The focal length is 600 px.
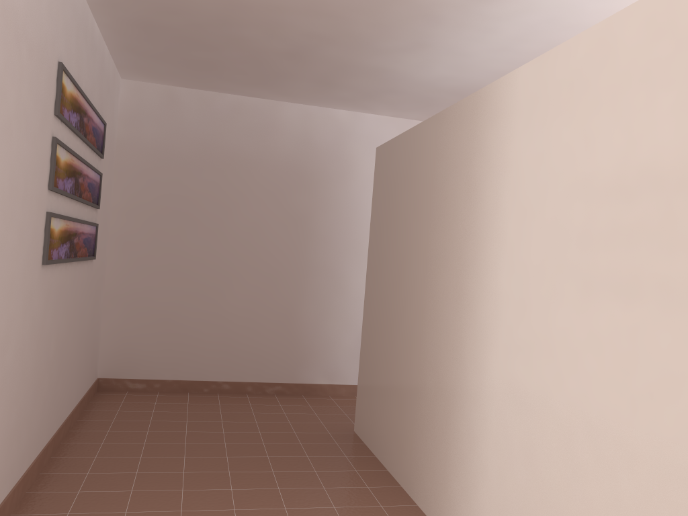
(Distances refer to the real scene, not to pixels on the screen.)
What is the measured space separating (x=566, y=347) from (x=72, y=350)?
2971 millimetres

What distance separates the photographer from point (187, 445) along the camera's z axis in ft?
11.8

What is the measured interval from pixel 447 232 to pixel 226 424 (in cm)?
219

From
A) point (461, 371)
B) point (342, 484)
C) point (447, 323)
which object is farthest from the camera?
point (342, 484)

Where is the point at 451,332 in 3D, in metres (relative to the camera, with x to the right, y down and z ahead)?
(0.50, 0.34, 2.75)

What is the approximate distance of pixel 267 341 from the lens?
508 cm

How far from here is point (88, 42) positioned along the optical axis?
340 cm

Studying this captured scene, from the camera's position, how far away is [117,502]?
8.98ft

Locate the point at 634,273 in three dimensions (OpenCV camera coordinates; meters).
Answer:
(0.80, 0.04, 1.63)

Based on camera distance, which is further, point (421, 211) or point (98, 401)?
point (98, 401)

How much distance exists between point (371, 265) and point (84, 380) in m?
2.16

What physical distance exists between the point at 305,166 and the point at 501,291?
10.2 ft

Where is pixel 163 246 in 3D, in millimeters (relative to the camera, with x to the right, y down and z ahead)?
(-1472, -96, 4863)

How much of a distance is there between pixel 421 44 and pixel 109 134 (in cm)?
237

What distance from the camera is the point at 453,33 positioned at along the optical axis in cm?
331

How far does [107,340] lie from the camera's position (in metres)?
4.77

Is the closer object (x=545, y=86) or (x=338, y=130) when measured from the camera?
(x=545, y=86)

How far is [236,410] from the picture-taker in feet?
14.7

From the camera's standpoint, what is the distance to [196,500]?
2826 millimetres

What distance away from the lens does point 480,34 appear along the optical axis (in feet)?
10.8

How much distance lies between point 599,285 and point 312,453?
2369 mm

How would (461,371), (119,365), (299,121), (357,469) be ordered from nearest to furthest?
(461,371), (357,469), (119,365), (299,121)

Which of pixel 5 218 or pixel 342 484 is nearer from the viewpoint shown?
pixel 5 218
